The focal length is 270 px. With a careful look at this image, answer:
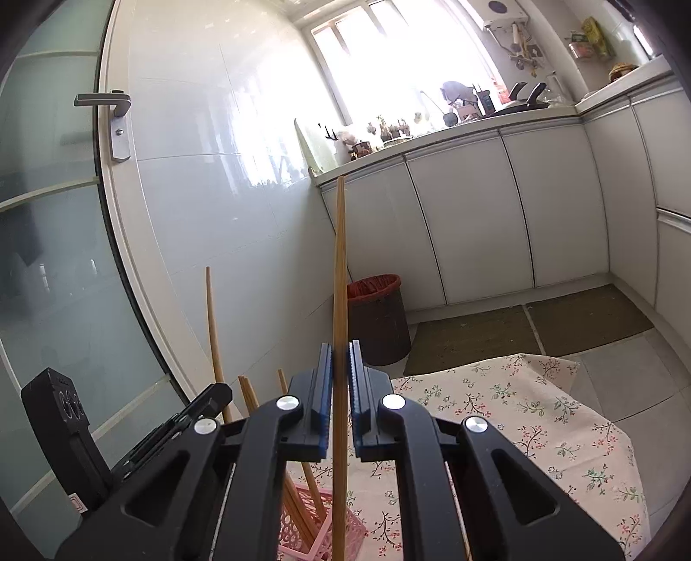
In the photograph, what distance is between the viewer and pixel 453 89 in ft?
3.130

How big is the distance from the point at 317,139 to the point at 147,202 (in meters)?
0.952

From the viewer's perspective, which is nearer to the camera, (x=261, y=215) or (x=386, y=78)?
(x=261, y=215)

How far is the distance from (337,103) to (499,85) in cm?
110.0

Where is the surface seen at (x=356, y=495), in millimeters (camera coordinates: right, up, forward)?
(21, -265, 261)

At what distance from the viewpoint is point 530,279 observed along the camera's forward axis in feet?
2.896

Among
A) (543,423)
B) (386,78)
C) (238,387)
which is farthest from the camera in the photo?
(386,78)

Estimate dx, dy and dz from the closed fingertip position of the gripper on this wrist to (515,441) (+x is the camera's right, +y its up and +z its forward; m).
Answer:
(0.221, -0.160, 0.111)

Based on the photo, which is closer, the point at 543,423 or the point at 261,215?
the point at 543,423

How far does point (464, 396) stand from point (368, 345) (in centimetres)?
64.8

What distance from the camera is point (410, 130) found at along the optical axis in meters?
1.386

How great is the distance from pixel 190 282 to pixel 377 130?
1447 millimetres

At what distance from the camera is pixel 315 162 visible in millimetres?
1092

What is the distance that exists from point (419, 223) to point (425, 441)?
1.025 meters

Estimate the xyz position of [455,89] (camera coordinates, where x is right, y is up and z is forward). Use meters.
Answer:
(0.564, 0.965, 0.954)

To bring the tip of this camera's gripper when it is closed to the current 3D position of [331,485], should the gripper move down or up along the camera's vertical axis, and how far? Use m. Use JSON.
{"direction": "down", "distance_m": 0.232}

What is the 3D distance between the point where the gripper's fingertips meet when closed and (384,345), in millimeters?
873

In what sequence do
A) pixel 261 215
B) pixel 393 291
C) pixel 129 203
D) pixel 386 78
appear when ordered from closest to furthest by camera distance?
pixel 129 203 → pixel 261 215 → pixel 393 291 → pixel 386 78

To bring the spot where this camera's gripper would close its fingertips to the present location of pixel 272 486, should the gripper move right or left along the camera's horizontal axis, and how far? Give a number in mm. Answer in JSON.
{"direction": "left", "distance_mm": 17}

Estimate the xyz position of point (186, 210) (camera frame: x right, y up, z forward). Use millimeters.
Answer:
(-376, 186, 556)

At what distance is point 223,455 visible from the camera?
0.062 metres

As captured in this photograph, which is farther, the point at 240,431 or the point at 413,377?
the point at 413,377

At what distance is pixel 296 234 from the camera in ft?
3.063

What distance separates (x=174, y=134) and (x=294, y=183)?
0.526 m

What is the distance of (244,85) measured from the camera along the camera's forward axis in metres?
0.776

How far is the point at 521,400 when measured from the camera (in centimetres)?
29.1

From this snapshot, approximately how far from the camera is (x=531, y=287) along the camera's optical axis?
2.931ft
